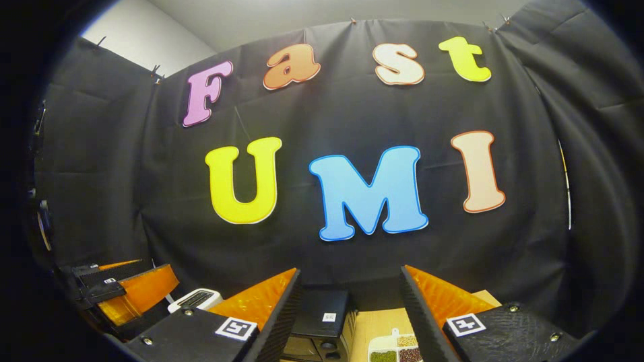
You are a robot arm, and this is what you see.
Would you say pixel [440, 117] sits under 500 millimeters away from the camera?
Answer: No
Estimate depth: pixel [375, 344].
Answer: 439 millimeters
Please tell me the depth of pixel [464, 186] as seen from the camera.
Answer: 595 millimeters
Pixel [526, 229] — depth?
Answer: 524 millimeters
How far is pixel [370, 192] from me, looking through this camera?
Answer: 641 millimeters
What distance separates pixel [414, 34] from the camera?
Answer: 709 millimeters
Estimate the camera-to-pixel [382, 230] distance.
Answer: 632 millimeters
